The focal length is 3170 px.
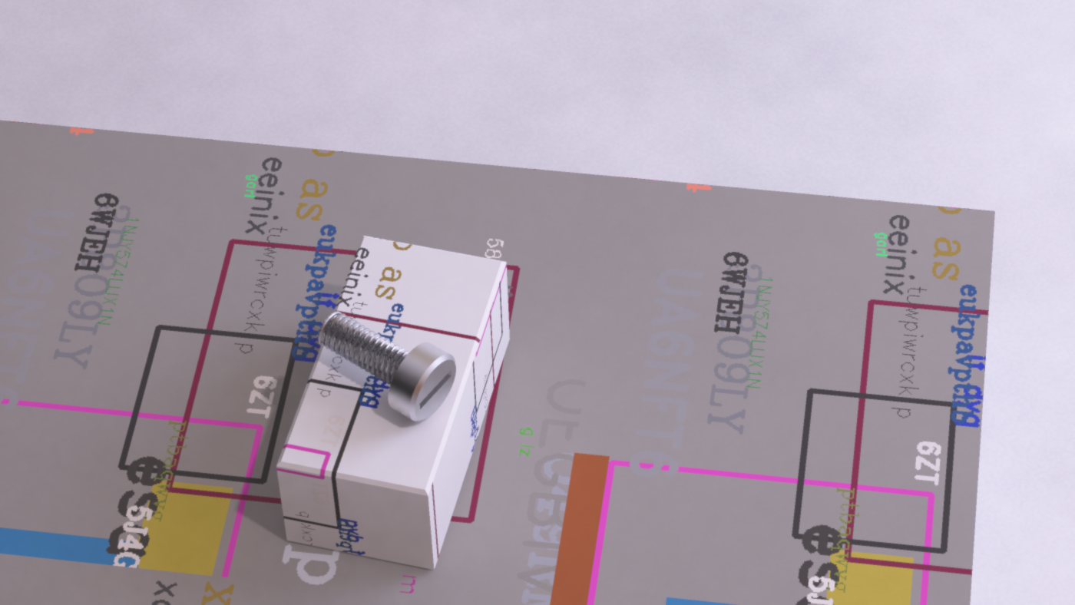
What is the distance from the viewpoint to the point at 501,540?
25.81 inches

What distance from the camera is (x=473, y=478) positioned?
665 mm

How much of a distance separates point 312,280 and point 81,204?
0.058 metres

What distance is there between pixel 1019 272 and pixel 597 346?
0.112 m

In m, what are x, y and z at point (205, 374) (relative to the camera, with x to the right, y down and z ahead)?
(-0.072, 0.015, 0.684)

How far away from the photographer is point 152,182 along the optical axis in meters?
0.718

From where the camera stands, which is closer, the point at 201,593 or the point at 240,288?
the point at 201,593

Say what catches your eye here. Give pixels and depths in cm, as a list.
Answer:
- box (372,448): 63.6 cm

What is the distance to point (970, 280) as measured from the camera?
2.283 feet

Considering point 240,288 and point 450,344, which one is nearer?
point 450,344

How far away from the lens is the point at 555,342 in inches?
27.06

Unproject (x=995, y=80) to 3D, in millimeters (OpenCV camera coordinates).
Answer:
(112, -54, 775)

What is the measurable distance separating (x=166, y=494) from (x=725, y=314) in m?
0.127

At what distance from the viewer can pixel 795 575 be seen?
2.128 feet

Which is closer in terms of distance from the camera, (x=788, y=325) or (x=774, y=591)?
(x=774, y=591)

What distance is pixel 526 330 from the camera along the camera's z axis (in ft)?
2.263

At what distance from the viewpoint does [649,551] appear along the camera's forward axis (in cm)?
65.3

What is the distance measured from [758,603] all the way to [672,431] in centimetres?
4.7
